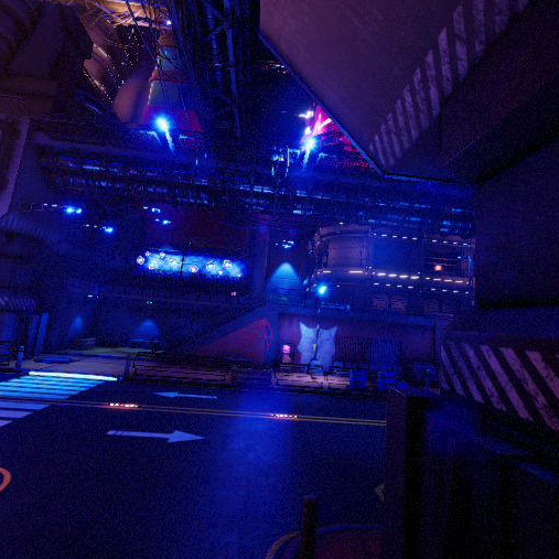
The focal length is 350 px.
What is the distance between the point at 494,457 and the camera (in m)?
3.33

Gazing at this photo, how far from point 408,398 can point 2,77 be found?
32.3m

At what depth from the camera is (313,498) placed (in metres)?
5.40

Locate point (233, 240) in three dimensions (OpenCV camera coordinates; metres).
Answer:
(-5.20, -4.54, 40.16)

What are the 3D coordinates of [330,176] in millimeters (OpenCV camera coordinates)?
(3042, -6145, 20476)

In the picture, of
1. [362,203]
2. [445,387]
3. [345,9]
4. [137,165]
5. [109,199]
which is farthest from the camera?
[109,199]

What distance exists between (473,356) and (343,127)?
249 inches

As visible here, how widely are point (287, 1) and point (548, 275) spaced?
285 inches

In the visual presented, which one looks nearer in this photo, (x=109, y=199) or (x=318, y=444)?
(x=318, y=444)

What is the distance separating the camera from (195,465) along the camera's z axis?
9338mm

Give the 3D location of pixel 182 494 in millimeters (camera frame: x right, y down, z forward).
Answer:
(-2035, 4512, 7872)

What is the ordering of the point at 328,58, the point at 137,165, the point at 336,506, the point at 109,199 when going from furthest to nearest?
the point at 109,199
the point at 137,165
the point at 336,506
the point at 328,58

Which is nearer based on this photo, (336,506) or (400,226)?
(336,506)

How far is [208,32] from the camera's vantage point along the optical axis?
42.4 feet

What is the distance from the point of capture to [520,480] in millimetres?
3110

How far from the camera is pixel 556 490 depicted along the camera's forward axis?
276cm

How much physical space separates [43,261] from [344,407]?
23.4m

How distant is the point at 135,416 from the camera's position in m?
13.1

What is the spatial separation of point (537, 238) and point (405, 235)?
30781 millimetres

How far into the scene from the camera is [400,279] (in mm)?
32392

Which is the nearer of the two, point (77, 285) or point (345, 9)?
point (345, 9)

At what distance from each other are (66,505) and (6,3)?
101 ft

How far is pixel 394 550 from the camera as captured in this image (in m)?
5.16
